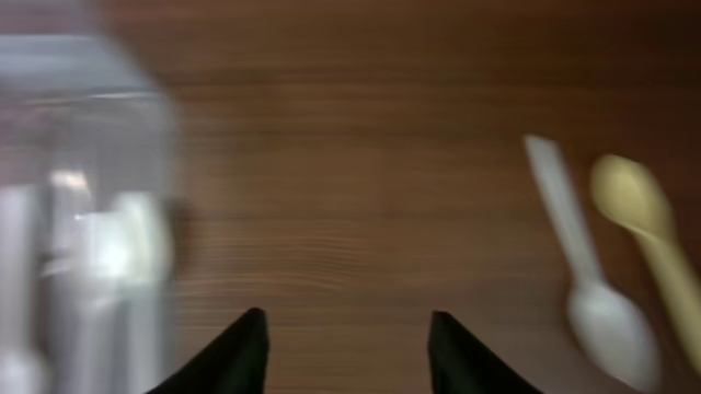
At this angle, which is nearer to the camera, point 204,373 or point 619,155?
point 204,373

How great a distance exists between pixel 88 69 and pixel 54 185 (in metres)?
0.09

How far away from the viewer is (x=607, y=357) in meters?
0.23

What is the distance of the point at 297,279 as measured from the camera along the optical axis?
24.1 cm

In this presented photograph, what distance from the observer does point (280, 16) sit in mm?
267

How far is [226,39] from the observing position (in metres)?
0.27

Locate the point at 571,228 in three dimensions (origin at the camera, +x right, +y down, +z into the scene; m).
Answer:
(0.155, 0.022, 0.243)

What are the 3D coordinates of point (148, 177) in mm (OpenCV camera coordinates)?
(-141, -13, 251)

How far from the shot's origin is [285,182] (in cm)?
25.0

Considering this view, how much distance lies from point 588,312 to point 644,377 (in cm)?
5.0

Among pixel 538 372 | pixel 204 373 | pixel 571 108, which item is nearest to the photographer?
pixel 204 373

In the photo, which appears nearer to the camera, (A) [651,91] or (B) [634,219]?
(B) [634,219]

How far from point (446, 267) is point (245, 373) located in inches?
7.40

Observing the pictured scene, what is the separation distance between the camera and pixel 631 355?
8.97 inches

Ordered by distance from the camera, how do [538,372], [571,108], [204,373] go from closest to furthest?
[204,373] → [538,372] → [571,108]

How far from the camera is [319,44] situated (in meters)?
0.26

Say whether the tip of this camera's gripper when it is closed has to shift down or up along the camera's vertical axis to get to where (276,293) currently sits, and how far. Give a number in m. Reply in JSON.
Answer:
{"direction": "down", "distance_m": 0.031}

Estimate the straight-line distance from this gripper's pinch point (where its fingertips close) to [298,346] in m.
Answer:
0.16

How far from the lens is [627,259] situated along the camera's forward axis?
24.0 cm

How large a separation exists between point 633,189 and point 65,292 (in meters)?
0.39

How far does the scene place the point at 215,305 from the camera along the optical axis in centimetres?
23.9

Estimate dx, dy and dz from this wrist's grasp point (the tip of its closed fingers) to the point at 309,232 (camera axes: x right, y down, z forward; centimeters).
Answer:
(-2.6, -1.0, 15.0)

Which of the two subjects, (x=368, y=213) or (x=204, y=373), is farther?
(x=368, y=213)

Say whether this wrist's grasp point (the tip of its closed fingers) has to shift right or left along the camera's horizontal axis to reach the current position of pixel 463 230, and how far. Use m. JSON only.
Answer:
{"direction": "right", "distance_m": 0.080}

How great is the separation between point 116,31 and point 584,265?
0.38m

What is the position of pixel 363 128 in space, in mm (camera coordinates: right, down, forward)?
(11, -48, 255)

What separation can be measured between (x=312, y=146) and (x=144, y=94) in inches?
5.13
